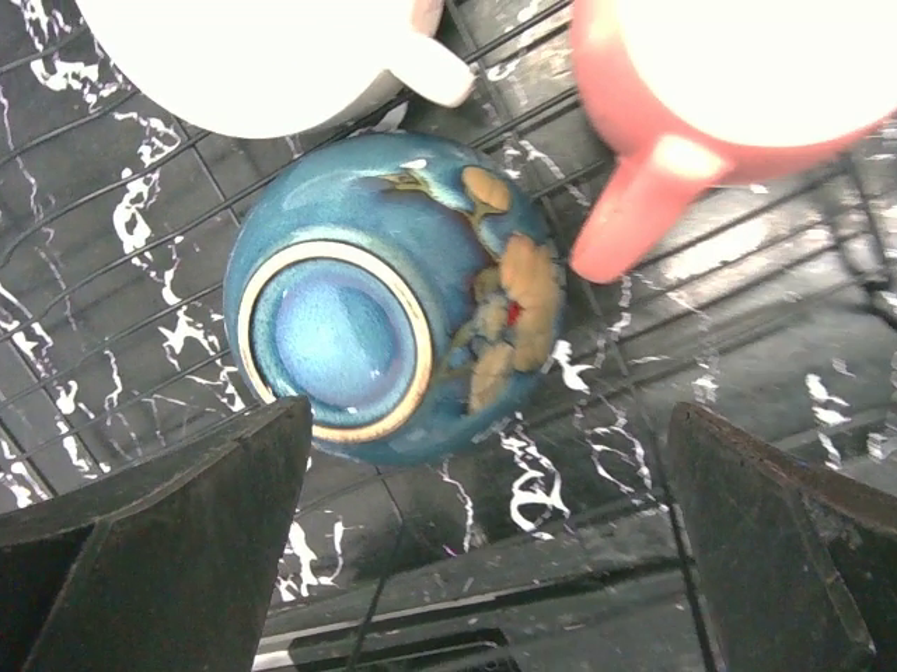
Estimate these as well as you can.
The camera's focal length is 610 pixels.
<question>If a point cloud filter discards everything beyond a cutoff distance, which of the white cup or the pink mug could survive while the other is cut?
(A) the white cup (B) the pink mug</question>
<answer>(B) the pink mug</answer>
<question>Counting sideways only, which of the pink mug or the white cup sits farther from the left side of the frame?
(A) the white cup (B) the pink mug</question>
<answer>(B) the pink mug</answer>
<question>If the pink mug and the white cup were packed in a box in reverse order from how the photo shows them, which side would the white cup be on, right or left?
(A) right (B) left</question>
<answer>(A) right</answer>
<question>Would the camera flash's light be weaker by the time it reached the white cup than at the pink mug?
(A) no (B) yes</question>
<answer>(B) yes</answer>
